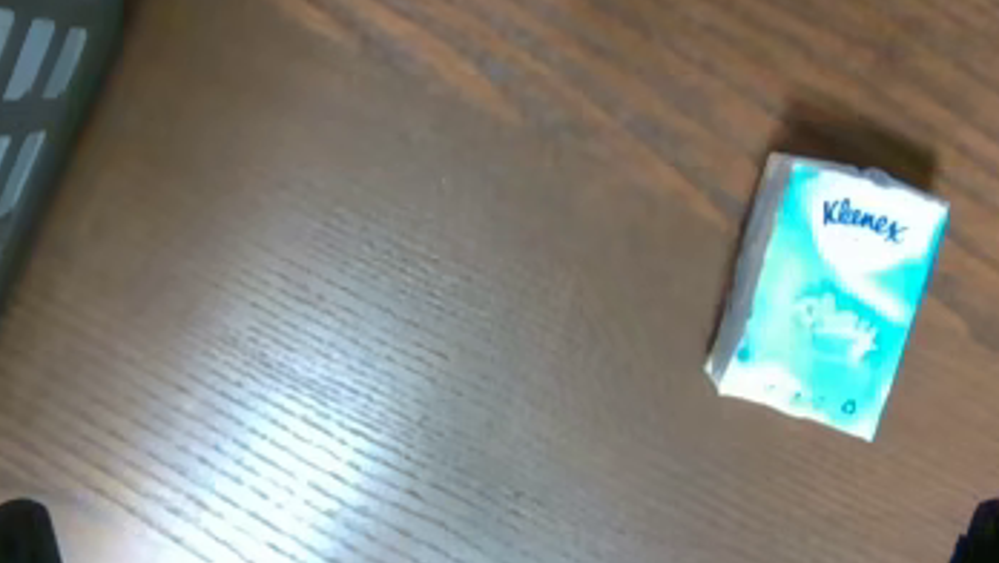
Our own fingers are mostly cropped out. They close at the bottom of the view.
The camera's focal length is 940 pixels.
With 10 centimetres more along my pointing direction, would I still be short of the teal tissue packet?
Answer: Yes.
teleop check: sideways distance from claw to the teal tissue packet? Answer in a sentence.
Answer: The side-to-side move that centers the gripper on the teal tissue packet is 10.2 centimetres right.
